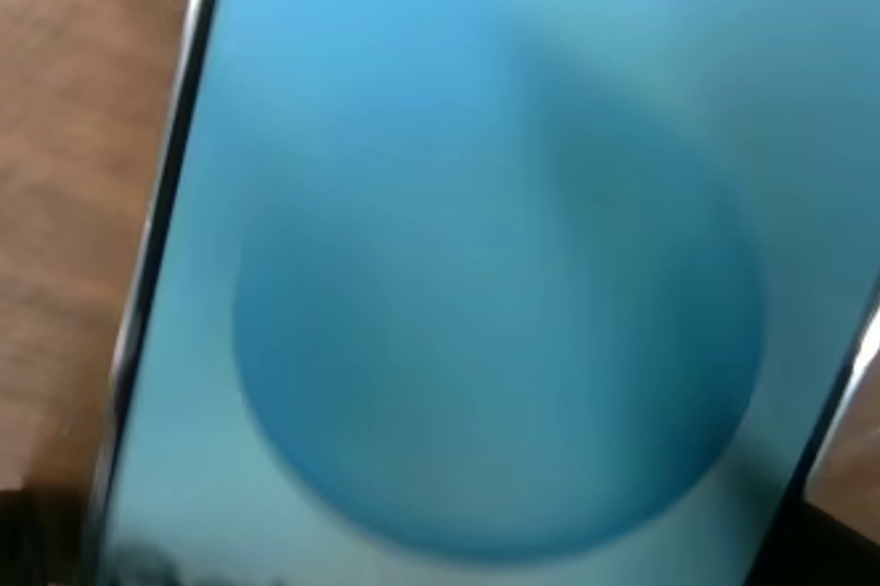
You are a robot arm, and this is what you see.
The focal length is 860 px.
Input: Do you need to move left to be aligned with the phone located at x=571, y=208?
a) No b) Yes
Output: a
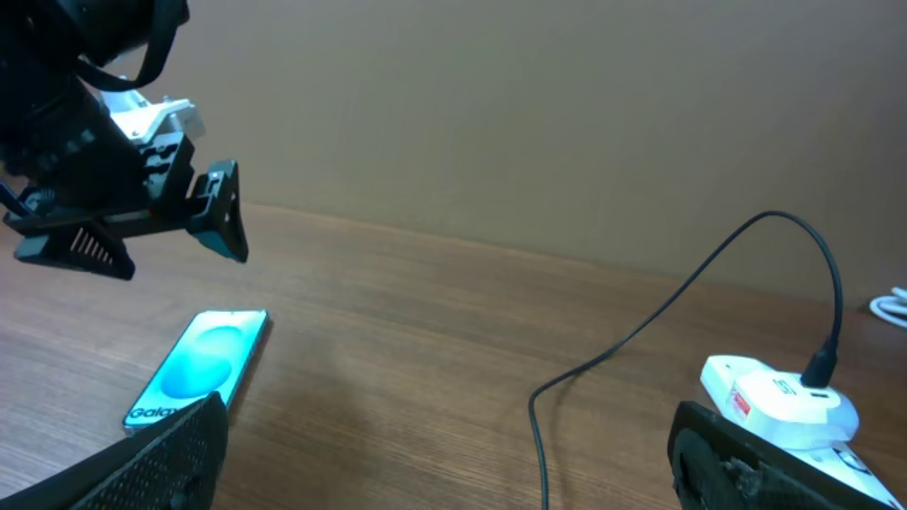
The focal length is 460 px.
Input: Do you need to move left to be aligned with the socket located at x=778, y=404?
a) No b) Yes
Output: a
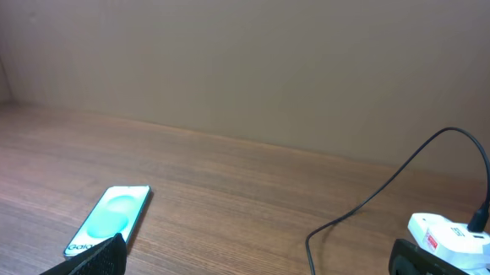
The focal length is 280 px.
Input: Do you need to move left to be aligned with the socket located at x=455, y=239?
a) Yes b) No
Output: b
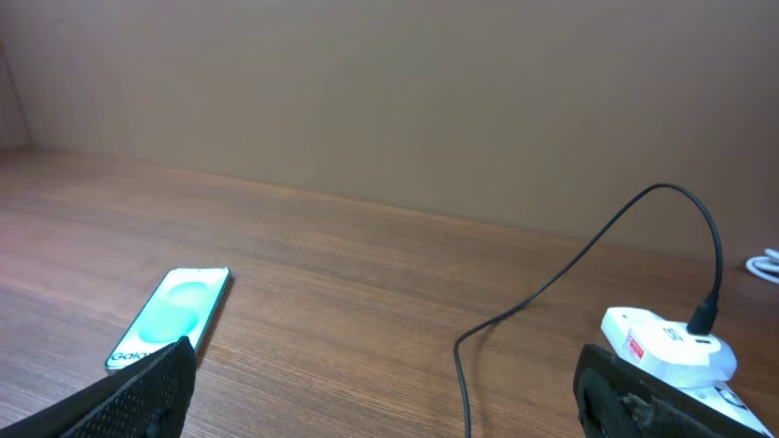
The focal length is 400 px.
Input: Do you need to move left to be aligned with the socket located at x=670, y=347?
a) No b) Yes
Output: a
